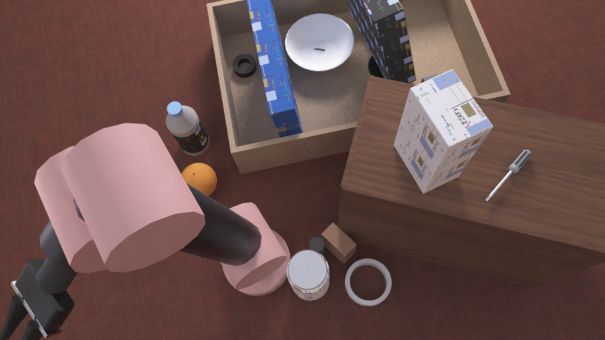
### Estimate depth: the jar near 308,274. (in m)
0.868

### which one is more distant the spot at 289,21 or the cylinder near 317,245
spot at 289,21

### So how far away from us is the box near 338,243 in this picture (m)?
0.948

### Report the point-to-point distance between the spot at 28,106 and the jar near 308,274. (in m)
0.853

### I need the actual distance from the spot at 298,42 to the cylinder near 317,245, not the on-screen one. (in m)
0.538

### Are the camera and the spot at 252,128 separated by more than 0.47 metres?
Yes

